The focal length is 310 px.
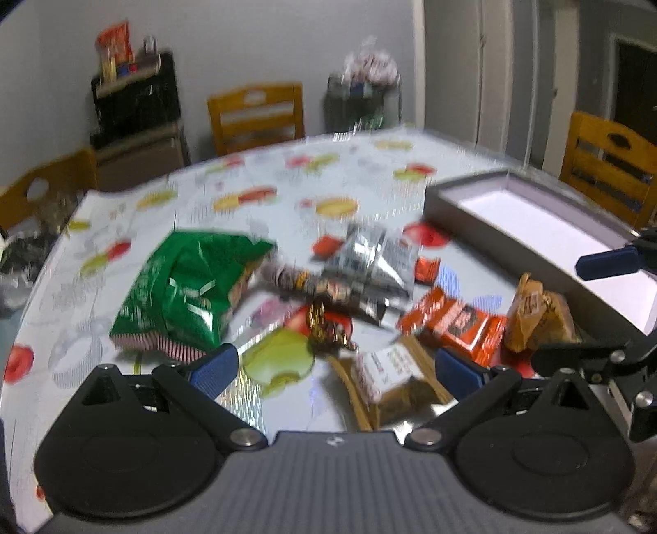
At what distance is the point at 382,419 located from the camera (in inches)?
6.29

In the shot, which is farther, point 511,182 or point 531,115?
point 531,115

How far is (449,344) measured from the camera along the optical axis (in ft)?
0.632

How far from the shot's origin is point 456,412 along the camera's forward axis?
0.069 meters

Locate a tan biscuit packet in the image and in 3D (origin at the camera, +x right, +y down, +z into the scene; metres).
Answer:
(390,374), at (0.032, 0.056, 0.163)

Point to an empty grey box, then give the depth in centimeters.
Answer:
(530, 222), 34.4 centimeters

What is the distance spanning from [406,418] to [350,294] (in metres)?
0.108

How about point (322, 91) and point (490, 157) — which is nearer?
point (490, 157)

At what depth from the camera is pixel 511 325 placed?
185mm

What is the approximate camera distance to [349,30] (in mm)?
1225

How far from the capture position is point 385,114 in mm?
1458

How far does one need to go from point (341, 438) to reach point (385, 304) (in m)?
0.175

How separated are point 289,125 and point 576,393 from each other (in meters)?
1.423

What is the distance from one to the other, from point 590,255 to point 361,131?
1.436 m

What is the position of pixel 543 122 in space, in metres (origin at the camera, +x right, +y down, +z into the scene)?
(2.212, -1.599, 2.366)

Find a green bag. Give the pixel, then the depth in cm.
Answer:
(189, 288), 19.8 cm

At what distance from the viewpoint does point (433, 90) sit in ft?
7.707

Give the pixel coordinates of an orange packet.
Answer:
(456, 321)

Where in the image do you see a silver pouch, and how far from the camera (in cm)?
[374,255], 24.8 cm

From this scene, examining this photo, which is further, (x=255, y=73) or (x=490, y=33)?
(x=490, y=33)

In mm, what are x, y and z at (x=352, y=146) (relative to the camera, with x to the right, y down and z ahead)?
(40, -282, 639)

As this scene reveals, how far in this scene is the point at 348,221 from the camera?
1.206 ft
